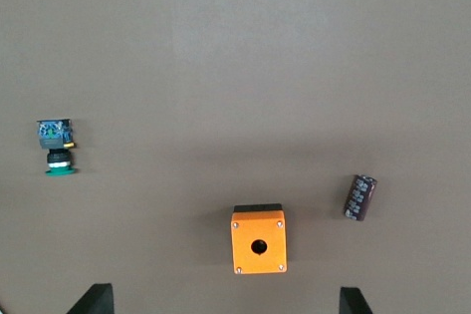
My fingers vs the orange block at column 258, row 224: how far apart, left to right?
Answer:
Right 1.8 cm
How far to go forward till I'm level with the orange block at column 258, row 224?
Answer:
34.7 cm
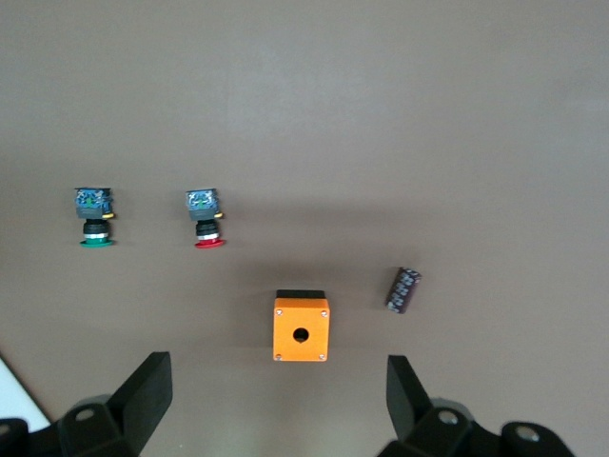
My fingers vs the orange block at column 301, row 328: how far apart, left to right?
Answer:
Right 0.6 cm
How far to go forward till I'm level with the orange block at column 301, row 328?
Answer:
33.0 cm
